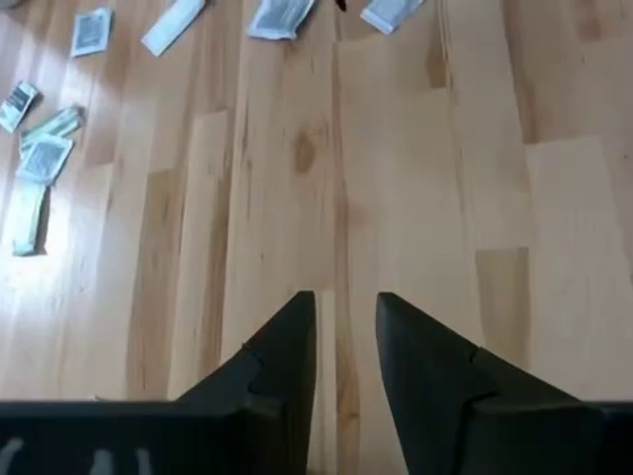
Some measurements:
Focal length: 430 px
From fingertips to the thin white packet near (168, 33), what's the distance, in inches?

17.0 inches, roughly.

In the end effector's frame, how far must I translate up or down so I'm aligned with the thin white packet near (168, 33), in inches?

It's 4.2 inches up in the gripper's frame.

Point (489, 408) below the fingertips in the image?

Yes.

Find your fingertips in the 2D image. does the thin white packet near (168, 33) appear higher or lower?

In the 2D image, the thin white packet near (168, 33) appears higher than the fingertips.

